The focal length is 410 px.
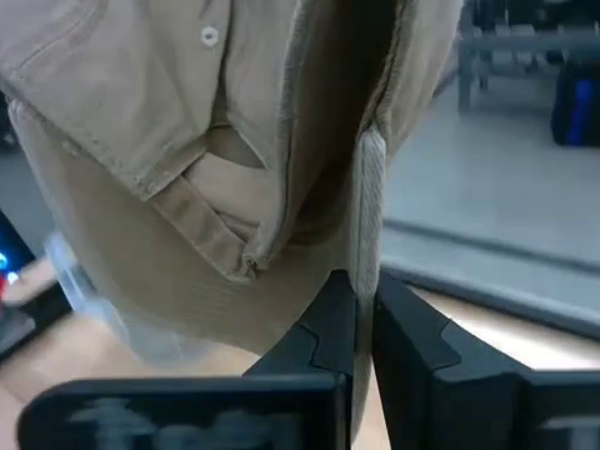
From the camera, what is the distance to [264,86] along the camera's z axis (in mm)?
177

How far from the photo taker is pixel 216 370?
47.8 centimetres

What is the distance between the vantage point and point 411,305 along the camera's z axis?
0.08 m

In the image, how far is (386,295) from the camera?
86 millimetres

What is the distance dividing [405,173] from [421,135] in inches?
20.85

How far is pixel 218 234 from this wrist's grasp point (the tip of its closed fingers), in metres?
0.10

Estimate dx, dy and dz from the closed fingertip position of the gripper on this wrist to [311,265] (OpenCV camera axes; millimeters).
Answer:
(-13, 0, 73)

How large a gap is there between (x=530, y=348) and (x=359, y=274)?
0.49 m

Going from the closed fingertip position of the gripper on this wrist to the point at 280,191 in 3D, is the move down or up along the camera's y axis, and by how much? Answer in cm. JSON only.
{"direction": "up", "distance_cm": 3.2}

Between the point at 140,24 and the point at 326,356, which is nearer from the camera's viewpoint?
the point at 326,356

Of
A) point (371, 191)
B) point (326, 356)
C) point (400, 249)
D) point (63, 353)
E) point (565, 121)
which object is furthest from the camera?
point (565, 121)

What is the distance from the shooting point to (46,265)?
72.2 cm

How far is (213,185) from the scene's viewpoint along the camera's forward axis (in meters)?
0.19

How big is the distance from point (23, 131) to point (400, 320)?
0.18m

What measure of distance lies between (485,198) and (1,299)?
81.04 inches

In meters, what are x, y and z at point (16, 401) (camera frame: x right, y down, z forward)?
(-0.334, 0.210, 0.502)

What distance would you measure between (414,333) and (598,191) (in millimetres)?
2415

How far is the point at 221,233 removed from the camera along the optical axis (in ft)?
0.63

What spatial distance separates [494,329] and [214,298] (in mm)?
426

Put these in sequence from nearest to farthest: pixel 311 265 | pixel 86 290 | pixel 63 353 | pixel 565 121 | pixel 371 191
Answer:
1. pixel 371 191
2. pixel 311 265
3. pixel 86 290
4. pixel 63 353
5. pixel 565 121

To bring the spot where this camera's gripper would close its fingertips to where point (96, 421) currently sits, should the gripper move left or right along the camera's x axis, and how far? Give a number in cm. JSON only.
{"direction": "left", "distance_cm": 3.5}

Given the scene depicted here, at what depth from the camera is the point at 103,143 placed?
17.9 centimetres

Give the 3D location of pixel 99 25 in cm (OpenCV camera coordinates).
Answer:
(-8.7, -8.7, 18.1)

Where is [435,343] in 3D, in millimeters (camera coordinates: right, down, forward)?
(22, 19, 65)

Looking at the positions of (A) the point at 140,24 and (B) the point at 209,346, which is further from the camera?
(B) the point at 209,346

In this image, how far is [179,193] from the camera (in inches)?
7.55

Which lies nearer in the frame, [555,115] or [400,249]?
[400,249]
